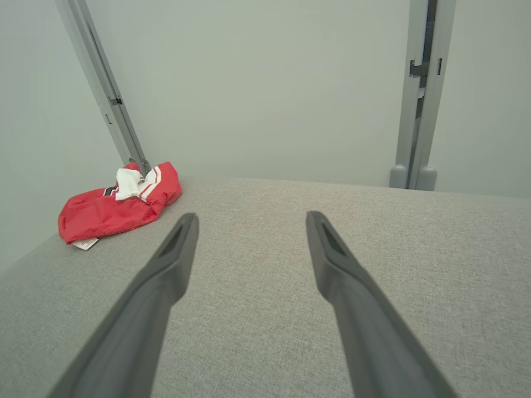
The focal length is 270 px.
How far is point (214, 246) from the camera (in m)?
0.379
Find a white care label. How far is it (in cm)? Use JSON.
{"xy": [83, 244], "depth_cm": 44.3}
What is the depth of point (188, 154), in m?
1.067
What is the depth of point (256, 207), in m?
0.444
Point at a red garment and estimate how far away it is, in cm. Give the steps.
Location: (95, 216)
Edge pixels: (59, 230), (179, 183)
Size in the image = sqrt((179 - 59)**2 + (230 - 183)**2) = 129 px
Physical size ~ 24.0 cm
Distance from the camera = focal length * physical size / size in the image = 270 * 24.0 / 129 = 50.2 cm
